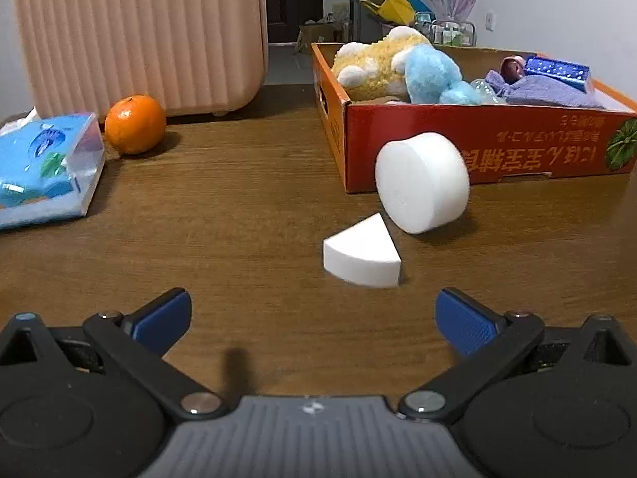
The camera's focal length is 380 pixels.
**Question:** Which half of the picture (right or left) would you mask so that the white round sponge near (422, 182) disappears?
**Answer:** right

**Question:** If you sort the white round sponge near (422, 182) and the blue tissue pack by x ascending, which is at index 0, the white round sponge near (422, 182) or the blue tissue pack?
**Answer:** the blue tissue pack

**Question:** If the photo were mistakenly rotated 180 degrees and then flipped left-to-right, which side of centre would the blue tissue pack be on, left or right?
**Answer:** left

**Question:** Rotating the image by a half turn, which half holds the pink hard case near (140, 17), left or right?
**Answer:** right

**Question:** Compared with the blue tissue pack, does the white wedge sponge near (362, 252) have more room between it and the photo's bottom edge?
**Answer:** no

